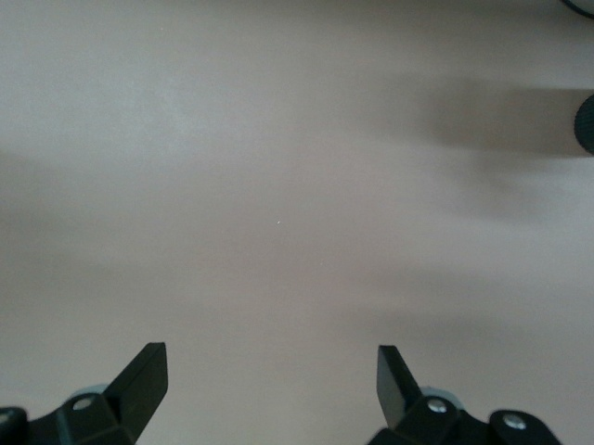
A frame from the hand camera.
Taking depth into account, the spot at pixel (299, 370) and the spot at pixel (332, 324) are 94 millimeters apart.
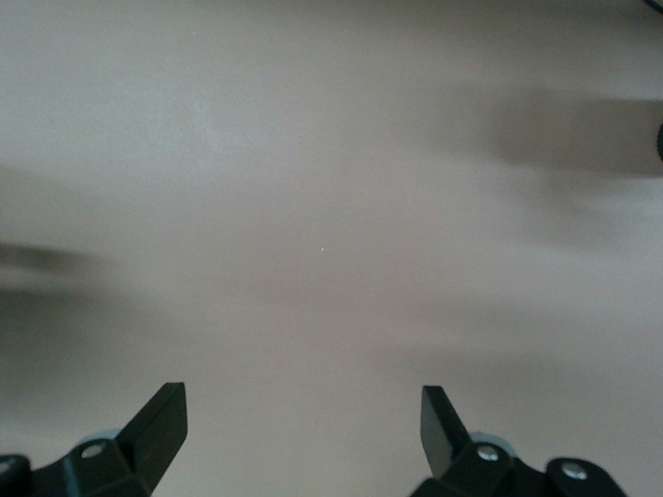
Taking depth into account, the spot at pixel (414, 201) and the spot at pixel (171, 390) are 443 millimeters apart.
